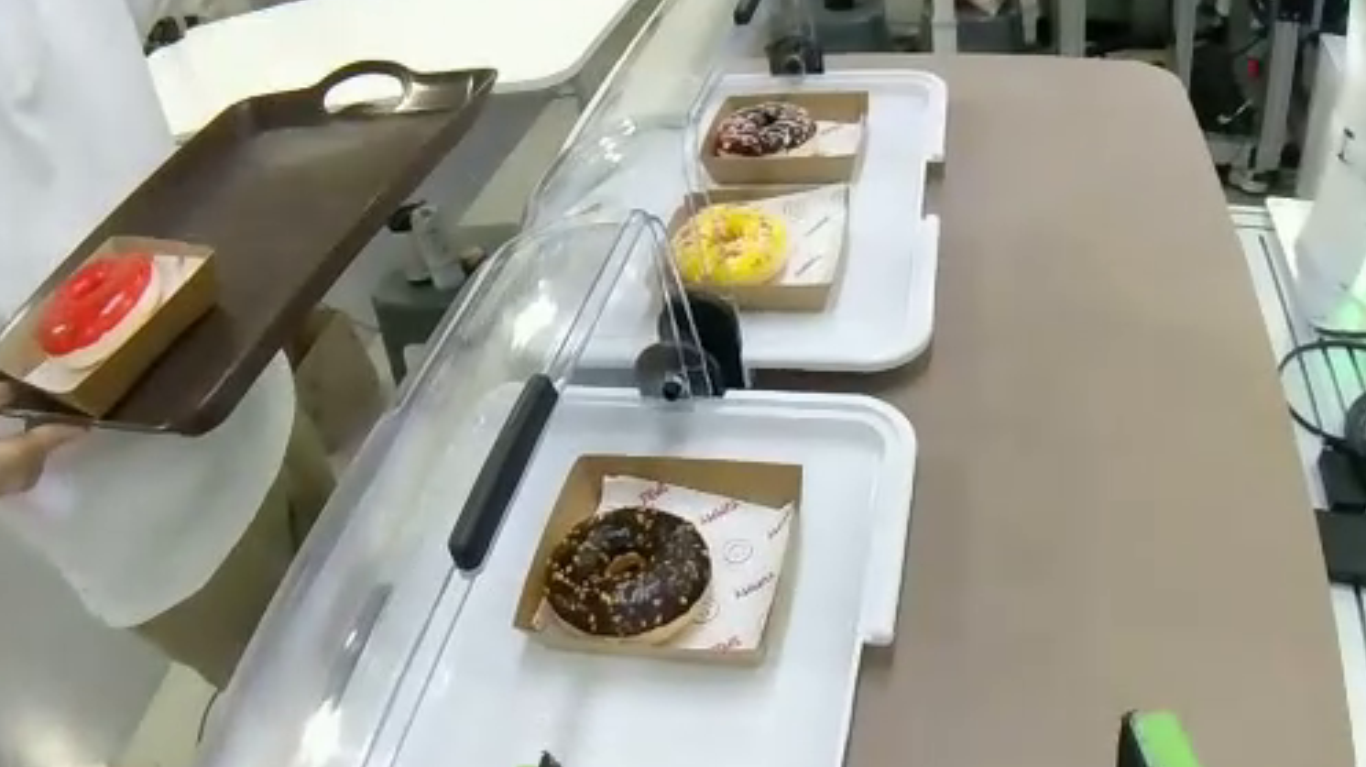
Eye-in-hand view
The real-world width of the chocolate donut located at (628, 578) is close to 8.9cm.
